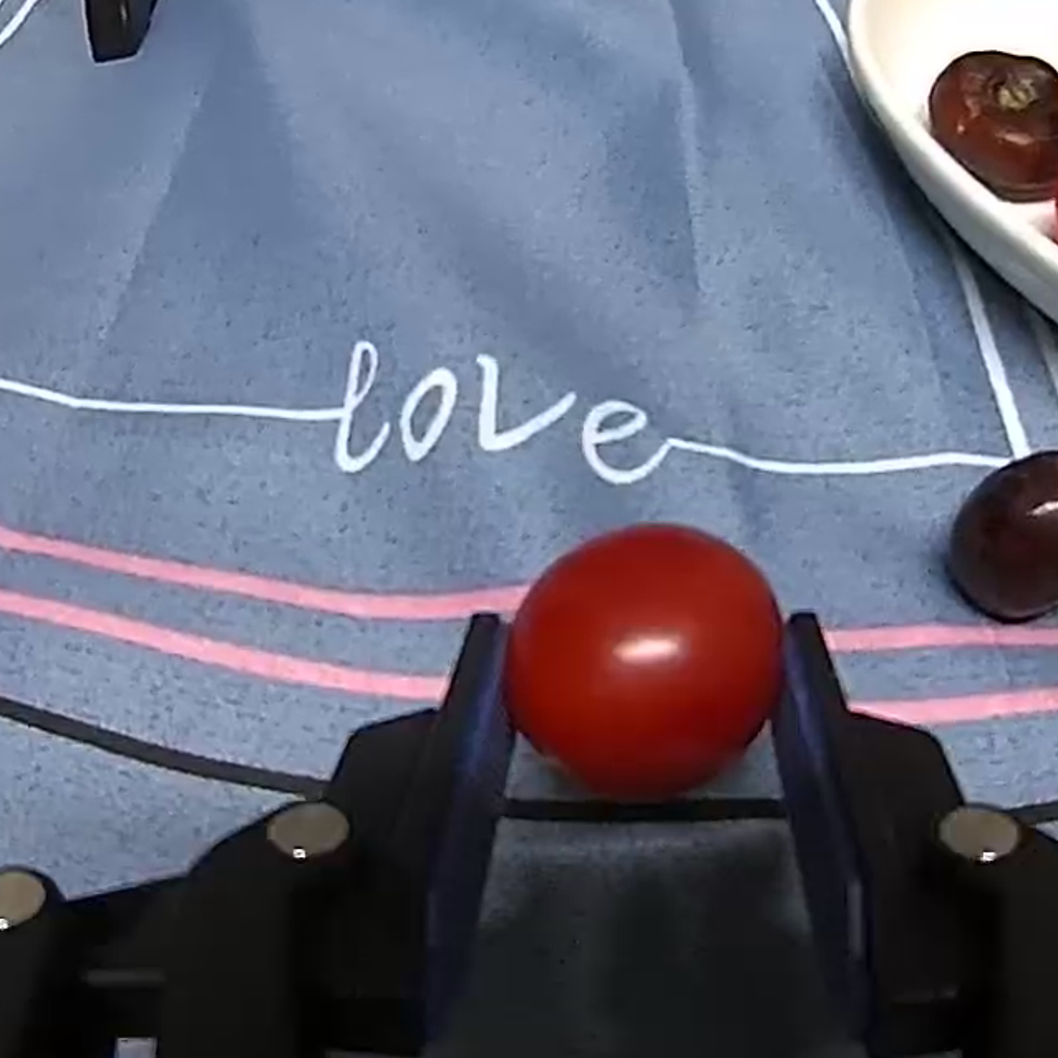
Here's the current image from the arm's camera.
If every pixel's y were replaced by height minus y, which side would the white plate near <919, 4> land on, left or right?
right
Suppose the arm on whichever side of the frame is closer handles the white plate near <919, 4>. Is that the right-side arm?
yes
